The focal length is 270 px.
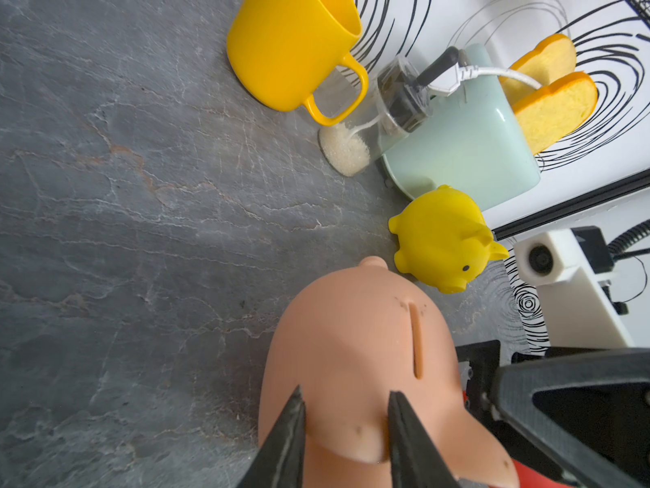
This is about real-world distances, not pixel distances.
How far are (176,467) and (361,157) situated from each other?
27.4 centimetres

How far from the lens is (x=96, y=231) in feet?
0.49

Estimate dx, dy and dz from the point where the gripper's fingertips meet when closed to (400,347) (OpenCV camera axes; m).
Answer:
(0.024, -0.012, 0.015)

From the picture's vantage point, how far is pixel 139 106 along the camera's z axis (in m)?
0.18

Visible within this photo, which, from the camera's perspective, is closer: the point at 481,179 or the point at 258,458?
the point at 258,458

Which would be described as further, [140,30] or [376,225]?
[376,225]

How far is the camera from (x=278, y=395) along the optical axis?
0.10 meters

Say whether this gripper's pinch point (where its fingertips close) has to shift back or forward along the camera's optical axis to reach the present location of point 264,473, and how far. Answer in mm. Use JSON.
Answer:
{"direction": "back", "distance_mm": 33}

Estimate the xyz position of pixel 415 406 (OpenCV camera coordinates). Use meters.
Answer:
(0.035, 0.058, 0.102)

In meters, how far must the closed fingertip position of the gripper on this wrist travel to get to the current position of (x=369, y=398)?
0.009

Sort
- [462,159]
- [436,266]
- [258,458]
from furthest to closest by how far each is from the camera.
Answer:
[462,159]
[436,266]
[258,458]

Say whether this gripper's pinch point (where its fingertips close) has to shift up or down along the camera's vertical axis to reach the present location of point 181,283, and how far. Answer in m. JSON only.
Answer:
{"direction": "up", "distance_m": 0.030}

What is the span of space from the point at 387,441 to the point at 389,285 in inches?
2.43

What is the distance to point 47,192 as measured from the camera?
0.14 meters

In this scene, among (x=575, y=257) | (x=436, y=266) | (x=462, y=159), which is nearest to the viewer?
(x=575, y=257)

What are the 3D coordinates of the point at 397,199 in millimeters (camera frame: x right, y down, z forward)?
(109, -62, 401)

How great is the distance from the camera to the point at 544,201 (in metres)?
0.70

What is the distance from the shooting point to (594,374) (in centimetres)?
10.4

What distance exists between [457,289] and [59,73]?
358 millimetres

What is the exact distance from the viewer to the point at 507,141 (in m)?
0.31

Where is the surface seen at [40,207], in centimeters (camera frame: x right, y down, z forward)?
(-13.1, -1.6, 13.7)

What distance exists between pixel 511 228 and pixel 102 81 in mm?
928

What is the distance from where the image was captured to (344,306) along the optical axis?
118 mm

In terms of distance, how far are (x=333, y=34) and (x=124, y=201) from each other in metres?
0.18

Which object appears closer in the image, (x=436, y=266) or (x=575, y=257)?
(x=575, y=257)

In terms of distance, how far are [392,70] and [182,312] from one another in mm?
245

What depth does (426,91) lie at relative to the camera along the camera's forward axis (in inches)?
10.30
